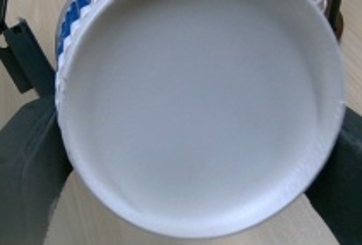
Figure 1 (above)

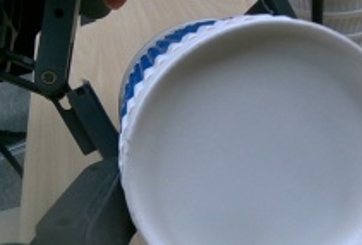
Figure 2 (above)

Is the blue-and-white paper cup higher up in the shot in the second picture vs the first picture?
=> no
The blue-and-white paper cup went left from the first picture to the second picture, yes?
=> no
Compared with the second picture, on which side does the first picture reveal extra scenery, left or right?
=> right
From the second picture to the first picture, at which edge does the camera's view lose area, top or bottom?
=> top
